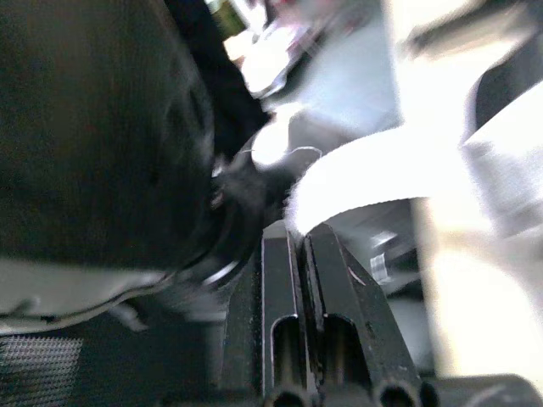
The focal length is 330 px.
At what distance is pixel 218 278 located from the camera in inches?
8.86

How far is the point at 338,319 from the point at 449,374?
116 millimetres

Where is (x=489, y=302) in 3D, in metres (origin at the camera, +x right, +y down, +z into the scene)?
(0.096, 0.043, 0.144)

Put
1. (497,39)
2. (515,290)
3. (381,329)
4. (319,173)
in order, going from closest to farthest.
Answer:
(381,329), (319,173), (515,290), (497,39)

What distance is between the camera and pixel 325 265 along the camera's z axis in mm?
71

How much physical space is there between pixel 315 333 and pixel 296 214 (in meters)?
0.031

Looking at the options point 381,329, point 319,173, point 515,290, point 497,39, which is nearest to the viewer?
point 381,329

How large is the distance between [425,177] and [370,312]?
3.1 centimetres

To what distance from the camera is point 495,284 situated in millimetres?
145

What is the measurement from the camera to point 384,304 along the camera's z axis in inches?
2.63

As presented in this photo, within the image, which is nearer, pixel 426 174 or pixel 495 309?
pixel 426 174

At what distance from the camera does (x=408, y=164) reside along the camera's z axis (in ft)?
0.239

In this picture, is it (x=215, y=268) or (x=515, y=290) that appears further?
(x=215, y=268)

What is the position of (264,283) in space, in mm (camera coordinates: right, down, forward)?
(-2, 16, 69)

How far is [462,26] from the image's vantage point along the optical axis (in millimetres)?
199

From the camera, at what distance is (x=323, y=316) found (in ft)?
0.205

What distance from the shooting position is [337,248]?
75 mm

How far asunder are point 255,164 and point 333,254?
0.279m

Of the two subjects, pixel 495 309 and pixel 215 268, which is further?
pixel 215 268

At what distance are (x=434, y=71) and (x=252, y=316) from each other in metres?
0.198

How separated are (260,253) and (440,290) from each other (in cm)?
11.6

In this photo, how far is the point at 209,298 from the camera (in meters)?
0.236

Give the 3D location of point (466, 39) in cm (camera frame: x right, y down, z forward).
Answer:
(11.6, -10.0, 19.5)
